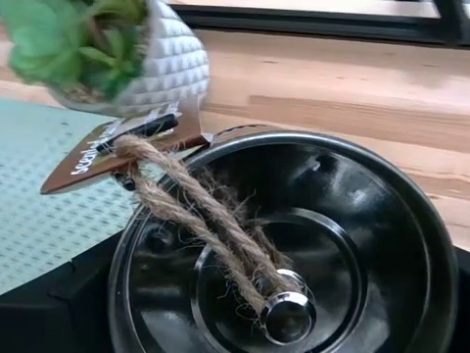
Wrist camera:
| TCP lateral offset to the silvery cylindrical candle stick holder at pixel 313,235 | Right by 0.9 cm. |
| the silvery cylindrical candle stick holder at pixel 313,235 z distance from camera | 8.4 cm. |
